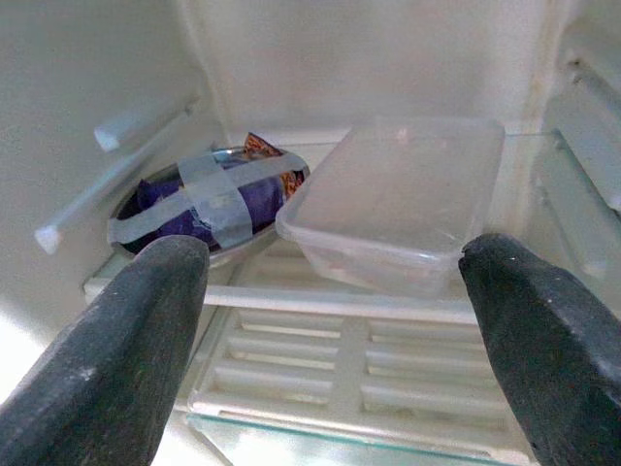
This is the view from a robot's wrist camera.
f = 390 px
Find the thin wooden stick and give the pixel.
No thin wooden stick in this image.
distance from camera to the spot at (200,189)?
29.3 cm.
Who is nearer to the camera, the spot at (167,348) or the round metal bowl?
The spot at (167,348).
